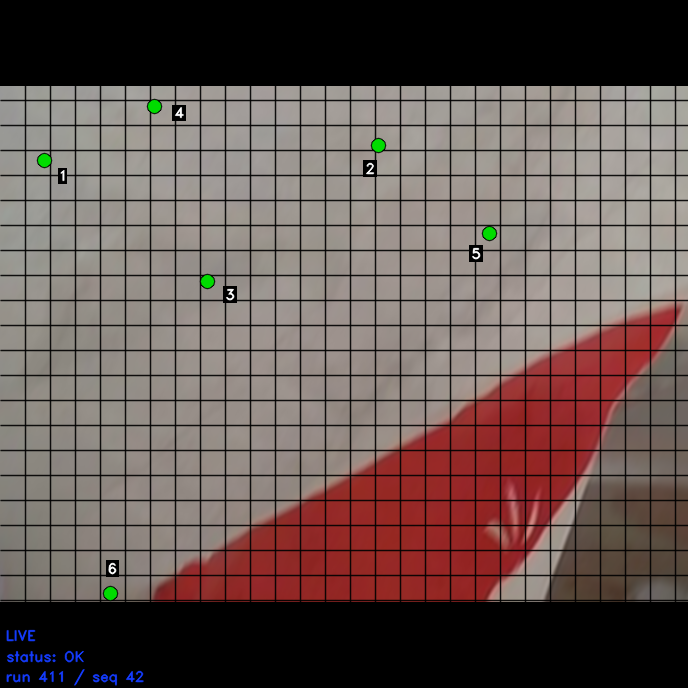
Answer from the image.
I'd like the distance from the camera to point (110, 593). I'd estimate 31.9 centimetres.
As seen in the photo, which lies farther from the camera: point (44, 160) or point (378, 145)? Point (378, 145) lies farther out.
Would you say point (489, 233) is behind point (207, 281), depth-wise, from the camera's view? Yes.
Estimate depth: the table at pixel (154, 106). The table at pixel (154, 106) sits about 38.5 centimetres away.
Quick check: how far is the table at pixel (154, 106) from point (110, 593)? Approximately 18.6 centimetres.
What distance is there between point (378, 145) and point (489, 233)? That's roughly 6.2 centimetres.
